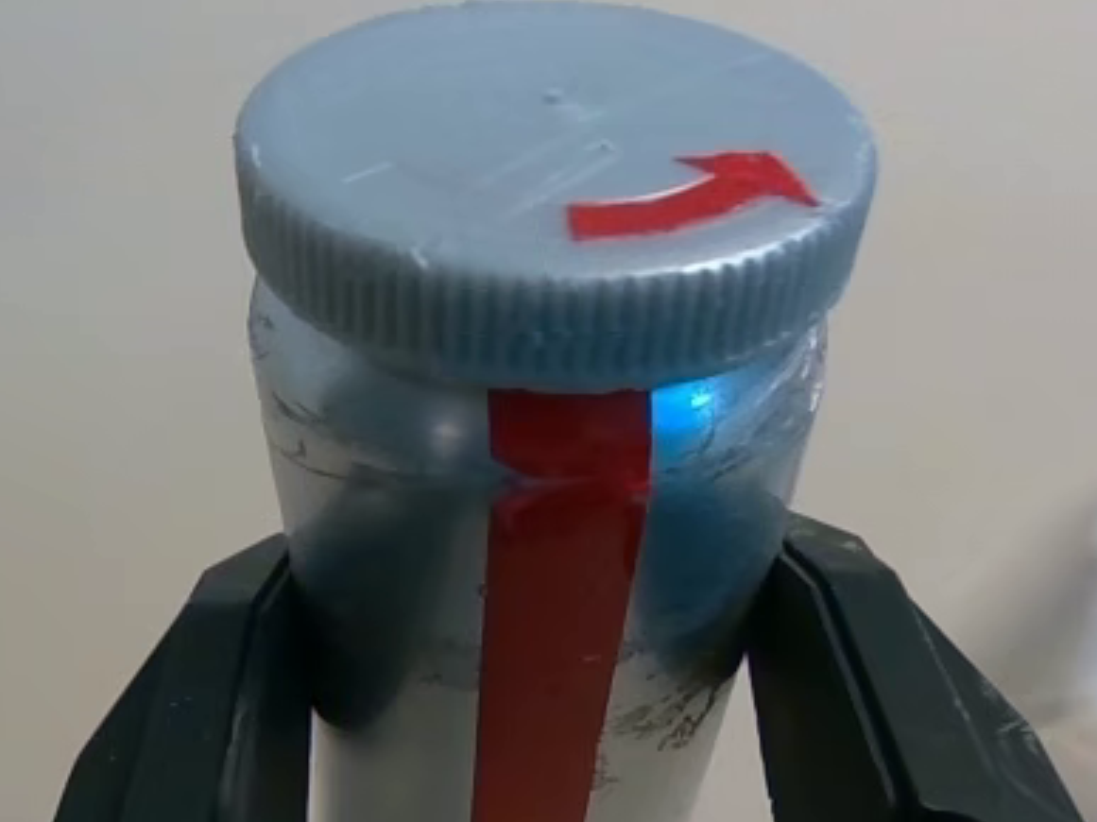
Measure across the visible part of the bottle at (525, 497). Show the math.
Real size: about 4.6 cm
Edge pixels: (283, 515), (795, 477)
Size in the image = sqrt((795 - 283)^2 + (515 - 477)^2) = 513 px
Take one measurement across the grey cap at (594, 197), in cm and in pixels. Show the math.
Real size: about 4.6 cm
Edge pixels: (240, 183), (866, 208)
Size in the image = sqrt((866 - 240)^2 + (208 - 183)^2) = 626 px
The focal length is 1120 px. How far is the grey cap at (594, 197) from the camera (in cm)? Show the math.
Distance = focal length * real size / size in the image = 1120 * 4.6 / 626 = 8.2 cm
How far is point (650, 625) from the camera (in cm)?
9.7
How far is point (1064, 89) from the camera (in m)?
0.40
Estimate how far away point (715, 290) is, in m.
0.07
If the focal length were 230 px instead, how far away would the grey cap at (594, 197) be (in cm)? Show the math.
Distance = focal length * real size / size in the image = 230 * 4.6 / 626 = 1.7 cm
